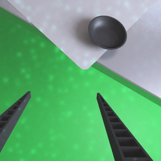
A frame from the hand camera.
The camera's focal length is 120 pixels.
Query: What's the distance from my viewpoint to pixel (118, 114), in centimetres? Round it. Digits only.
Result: 104
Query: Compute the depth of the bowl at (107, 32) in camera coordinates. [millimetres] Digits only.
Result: 276
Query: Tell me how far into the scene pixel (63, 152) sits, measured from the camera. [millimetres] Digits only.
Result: 876
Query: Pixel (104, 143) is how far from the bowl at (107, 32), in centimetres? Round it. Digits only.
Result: 90
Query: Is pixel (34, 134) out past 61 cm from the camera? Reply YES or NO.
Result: YES
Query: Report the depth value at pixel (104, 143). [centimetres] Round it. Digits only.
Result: 95
